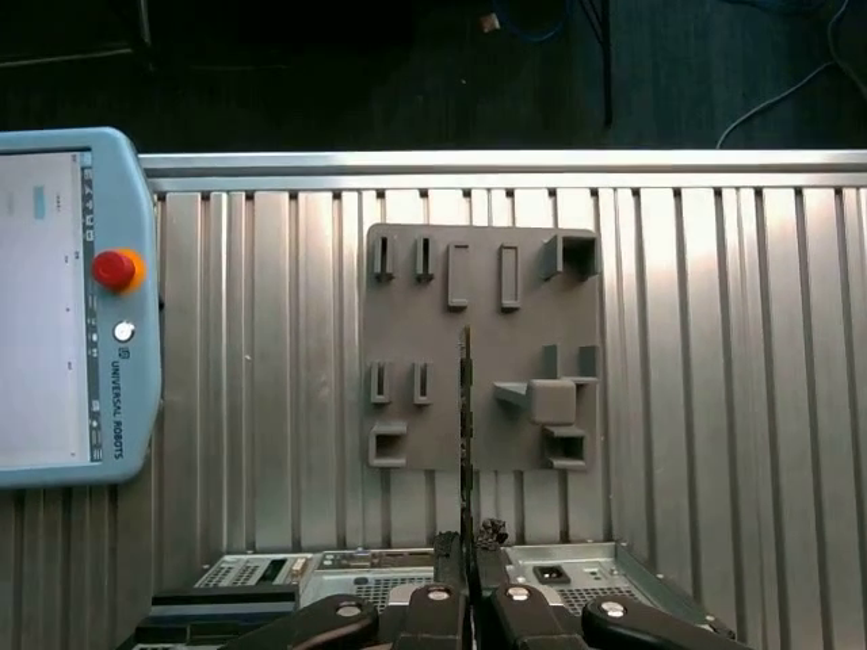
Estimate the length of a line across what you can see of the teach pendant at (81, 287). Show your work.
Physical span ~ 29.1 cm
Opposite edges: (81, 129), (81, 484)
Span in the image = 484 - 129 = 355 px
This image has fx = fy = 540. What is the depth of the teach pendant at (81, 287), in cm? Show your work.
Depth = focal length * physical span / span in the image = 540 * 29.1 / 355 = 44.3 cm
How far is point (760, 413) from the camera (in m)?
0.488
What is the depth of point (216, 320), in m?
0.474
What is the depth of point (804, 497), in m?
0.484
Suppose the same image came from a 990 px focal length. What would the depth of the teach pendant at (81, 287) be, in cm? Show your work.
Depth = focal length * physical span / span in the image = 990 * 29.1 / 355 = 81.2 cm
